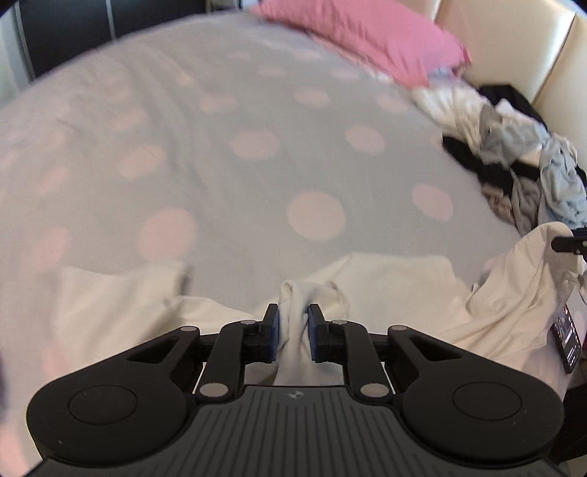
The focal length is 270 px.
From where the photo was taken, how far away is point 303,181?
347 mm

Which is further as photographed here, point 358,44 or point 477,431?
point 358,44

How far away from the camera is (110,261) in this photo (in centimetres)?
25.4

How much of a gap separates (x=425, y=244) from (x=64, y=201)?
0.498m

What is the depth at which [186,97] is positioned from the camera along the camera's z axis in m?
0.440

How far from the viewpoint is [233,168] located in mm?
345

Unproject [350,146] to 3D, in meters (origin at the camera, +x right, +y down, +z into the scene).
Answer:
(0.082, -0.156, 0.400)

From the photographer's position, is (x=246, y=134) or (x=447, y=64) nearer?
(x=246, y=134)

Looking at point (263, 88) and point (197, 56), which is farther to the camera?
point (197, 56)

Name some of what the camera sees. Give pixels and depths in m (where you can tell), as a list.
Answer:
- bed sheet (257, 147): 0.374 m
- beige headboard (514, 44)
- cream garment (385, 286)
- pink pillow (367, 37): 0.597 m

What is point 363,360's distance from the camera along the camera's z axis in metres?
0.075

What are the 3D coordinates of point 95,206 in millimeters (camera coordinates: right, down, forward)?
(-264, -54, 289)

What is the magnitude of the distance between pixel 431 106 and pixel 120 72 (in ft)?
2.591

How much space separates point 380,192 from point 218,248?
8.67 inches

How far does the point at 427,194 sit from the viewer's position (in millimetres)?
367

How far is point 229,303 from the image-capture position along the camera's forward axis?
0.251 meters

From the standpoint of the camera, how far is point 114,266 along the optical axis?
0.825ft

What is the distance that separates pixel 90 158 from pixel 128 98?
0.645ft
